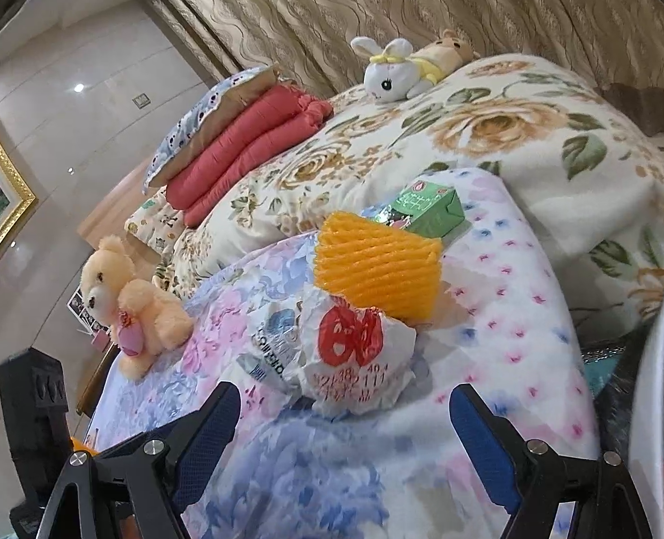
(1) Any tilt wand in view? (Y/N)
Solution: N
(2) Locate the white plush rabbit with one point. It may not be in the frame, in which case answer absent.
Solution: [399, 70]
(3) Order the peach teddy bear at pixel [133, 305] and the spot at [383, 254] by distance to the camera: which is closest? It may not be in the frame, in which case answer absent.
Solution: the spot at [383, 254]
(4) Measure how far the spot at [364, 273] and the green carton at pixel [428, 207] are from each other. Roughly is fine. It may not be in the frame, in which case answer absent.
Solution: 10 cm
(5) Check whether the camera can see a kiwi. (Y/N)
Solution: N
